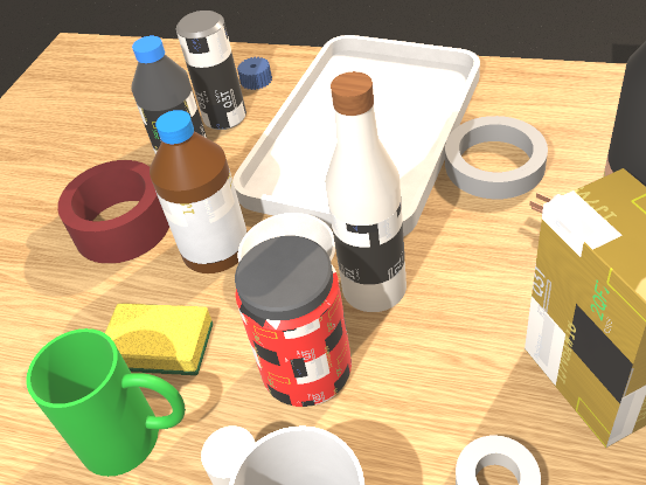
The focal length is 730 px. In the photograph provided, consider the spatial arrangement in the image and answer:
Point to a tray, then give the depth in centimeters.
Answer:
(405, 122), 83.8 centimeters

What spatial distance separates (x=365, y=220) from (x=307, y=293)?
0.09m

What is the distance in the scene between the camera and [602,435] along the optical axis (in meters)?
0.56

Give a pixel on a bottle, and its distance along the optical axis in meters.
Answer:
(365, 201), 0.565 meters

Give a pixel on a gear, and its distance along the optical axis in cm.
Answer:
(255, 73), 90.6 cm

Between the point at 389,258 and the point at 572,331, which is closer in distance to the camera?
the point at 572,331

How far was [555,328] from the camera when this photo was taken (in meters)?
0.55

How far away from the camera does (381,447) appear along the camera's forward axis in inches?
22.90

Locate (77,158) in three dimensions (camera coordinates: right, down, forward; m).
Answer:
(-0.290, -0.100, 0.870)

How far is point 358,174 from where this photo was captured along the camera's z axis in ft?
1.82

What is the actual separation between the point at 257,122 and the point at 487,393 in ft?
1.43

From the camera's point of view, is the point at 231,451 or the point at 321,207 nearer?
the point at 231,451

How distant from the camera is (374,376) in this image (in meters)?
0.62

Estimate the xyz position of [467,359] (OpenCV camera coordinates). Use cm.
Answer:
(12.2, 9.8, 62.4)

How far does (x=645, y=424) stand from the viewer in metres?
0.56

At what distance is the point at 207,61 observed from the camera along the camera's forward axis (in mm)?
797

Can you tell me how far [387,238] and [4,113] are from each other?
0.60 m

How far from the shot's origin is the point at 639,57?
476 mm

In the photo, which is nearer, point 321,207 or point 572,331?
point 572,331

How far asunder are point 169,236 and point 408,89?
1.105 ft
